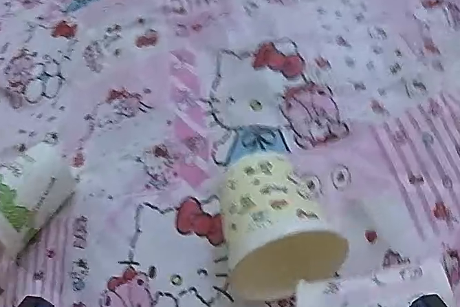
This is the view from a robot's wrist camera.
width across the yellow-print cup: 2 in
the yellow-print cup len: 3 in
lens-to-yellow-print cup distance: 8 in
